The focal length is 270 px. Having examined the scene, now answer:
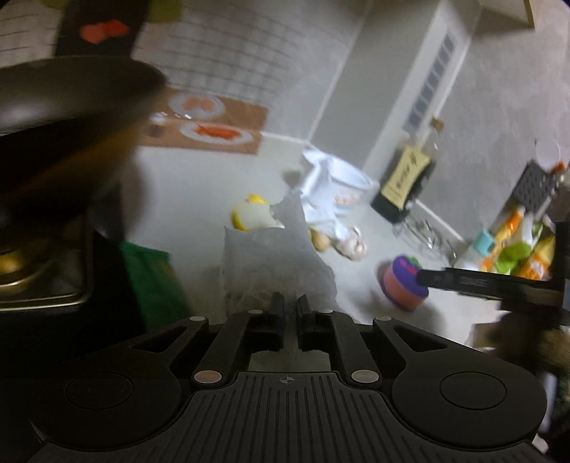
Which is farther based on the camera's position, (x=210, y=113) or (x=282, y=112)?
(x=282, y=112)

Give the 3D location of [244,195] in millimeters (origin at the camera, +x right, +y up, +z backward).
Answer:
(-68, 68, -437)

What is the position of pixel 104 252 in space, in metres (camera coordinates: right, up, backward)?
(-0.182, -0.016, -0.223)

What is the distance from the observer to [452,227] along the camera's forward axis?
0.578 meters

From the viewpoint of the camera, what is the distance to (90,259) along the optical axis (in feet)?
0.669

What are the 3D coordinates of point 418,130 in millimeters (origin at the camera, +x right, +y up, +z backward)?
(318, 255, -544)

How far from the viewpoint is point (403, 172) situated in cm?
55.2

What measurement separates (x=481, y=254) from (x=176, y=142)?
691mm

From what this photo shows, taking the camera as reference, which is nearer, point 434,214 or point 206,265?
point 206,265

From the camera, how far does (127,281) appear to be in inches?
8.35

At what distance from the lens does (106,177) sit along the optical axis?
0.447 ft

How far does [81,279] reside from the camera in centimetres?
18.0

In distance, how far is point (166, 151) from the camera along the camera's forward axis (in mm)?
464

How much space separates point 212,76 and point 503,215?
2.480 ft

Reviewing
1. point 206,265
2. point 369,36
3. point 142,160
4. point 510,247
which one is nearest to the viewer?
point 206,265

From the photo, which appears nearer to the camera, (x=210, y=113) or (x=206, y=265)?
(x=206, y=265)

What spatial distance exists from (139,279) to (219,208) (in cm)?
19.8

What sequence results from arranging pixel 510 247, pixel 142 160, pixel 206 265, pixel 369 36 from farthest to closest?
1. pixel 510 247
2. pixel 369 36
3. pixel 142 160
4. pixel 206 265

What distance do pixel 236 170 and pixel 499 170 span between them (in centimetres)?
60.8

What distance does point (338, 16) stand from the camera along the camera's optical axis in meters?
0.455

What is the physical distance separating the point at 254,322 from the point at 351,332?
3.8 cm

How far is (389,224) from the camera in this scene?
1.927ft

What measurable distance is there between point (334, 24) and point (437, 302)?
632mm
